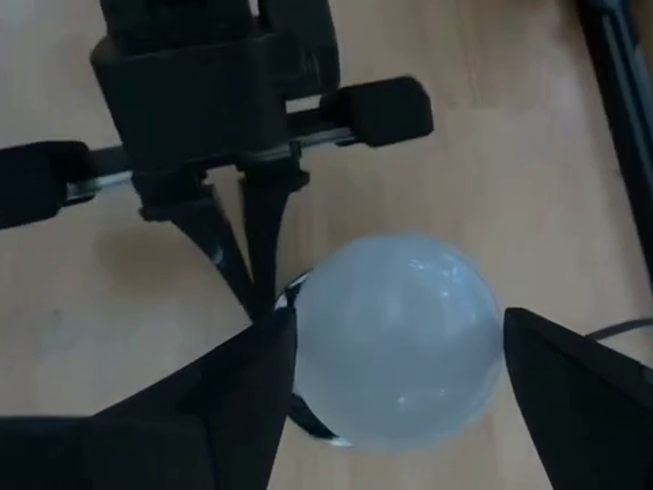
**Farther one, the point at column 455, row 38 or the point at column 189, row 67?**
Comparing the point at column 189, row 67 and the point at column 455, row 38, the more distant object is the point at column 455, row 38.

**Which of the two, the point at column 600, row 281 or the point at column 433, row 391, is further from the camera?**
Between the point at column 600, row 281 and the point at column 433, row 391, the one lying at greater depth is the point at column 600, row 281.

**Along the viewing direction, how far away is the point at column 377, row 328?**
Along the camera's viewing axis, the point at column 377, row 328 is 4.2in out.

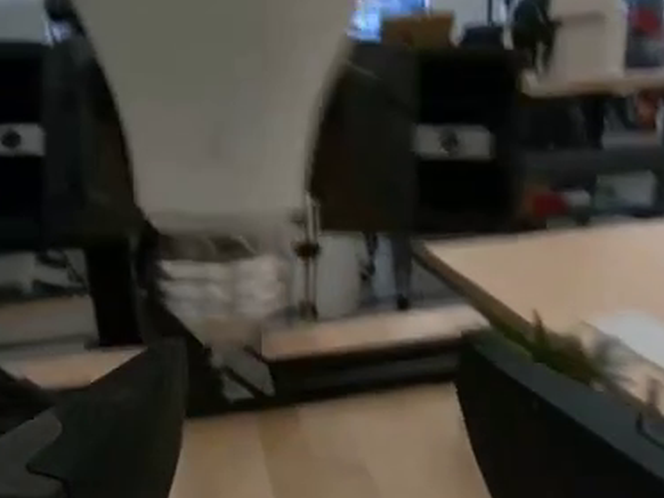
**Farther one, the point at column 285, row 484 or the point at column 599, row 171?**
Comparing the point at column 599, row 171 and the point at column 285, row 484, the more distant object is the point at column 599, row 171.

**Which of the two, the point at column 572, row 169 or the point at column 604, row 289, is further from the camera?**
Between the point at column 572, row 169 and the point at column 604, row 289, the one lying at greater depth is the point at column 572, row 169.

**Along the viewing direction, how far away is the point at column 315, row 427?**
Along the camera's viewing axis, the point at column 315, row 427 is 21.9in out.

